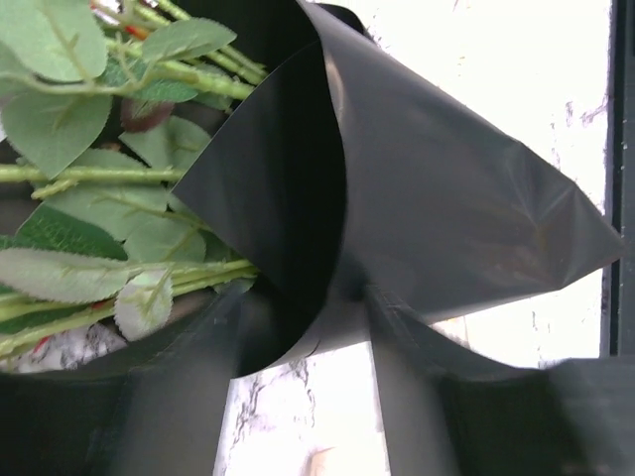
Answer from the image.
Which lies at a shorter distance from the camera: the spot at pixel 363,248 or the spot at pixel 132,234?
The spot at pixel 363,248.
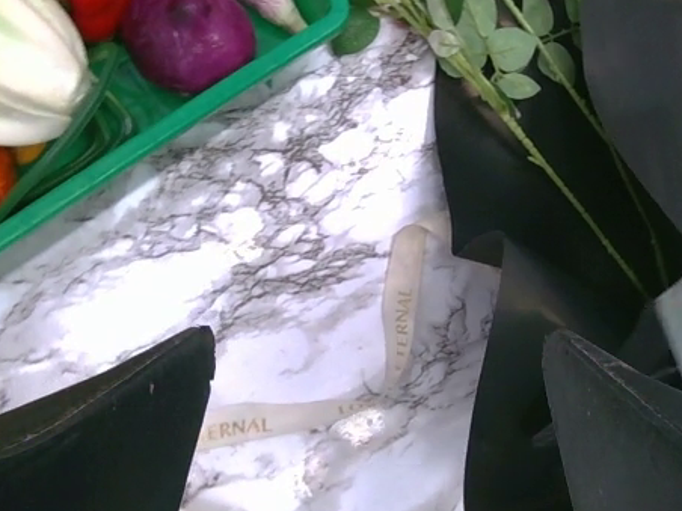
Which lies at a shorter distance from the camera: the spot at pixel 205,32 or the spot at pixel 477,45?
The spot at pixel 205,32.
